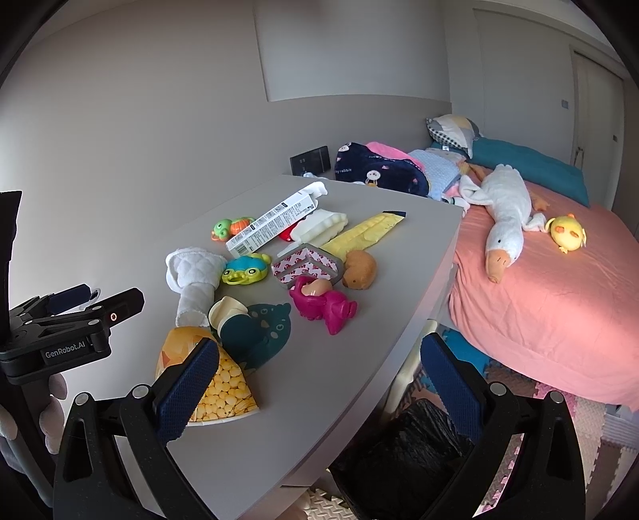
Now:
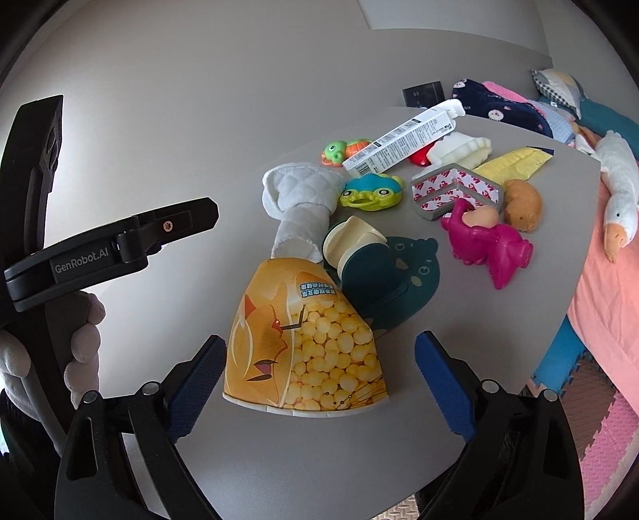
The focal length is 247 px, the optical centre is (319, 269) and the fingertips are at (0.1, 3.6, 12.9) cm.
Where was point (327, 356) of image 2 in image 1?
[216, 385]
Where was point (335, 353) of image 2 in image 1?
[220, 382]
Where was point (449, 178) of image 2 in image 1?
[302, 255]
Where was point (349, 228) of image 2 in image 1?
[222, 305]
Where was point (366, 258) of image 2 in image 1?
[232, 325]
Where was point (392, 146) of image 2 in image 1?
[263, 229]
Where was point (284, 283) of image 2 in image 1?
[186, 343]
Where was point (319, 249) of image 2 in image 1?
[207, 317]
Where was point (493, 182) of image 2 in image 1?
[334, 256]
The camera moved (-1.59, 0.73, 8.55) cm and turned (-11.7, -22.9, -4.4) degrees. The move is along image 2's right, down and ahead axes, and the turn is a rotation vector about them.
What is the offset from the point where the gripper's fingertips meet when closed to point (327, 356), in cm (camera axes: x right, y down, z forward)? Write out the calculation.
In image 1: (216, 385)
Lens distortion: too large to triangulate
Estimated depth ~ 11.3 cm
Right of the camera ~ 0.4 cm
Down from the camera ~ 4.2 cm
From the fingertips = (right, down, depth) - fingertips = (0.4, 4.2, 11.3) - (0.1, 3.6, 12.9) = (0.3, 0.6, -1.6) cm
Between the fingers? yes
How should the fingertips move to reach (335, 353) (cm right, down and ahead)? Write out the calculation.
In image 1: (220, 382)
Lens distortion: too large to triangulate
Estimated depth ~ 11.2 cm
Right of the camera ~ 0.8 cm
Down from the camera ~ 4.0 cm
From the fingertips = (right, down, depth) - fingertips = (0.8, 4.0, 11.2) - (0.1, 3.6, 12.9) = (0.7, 0.4, -1.7) cm
Between the fingers? yes
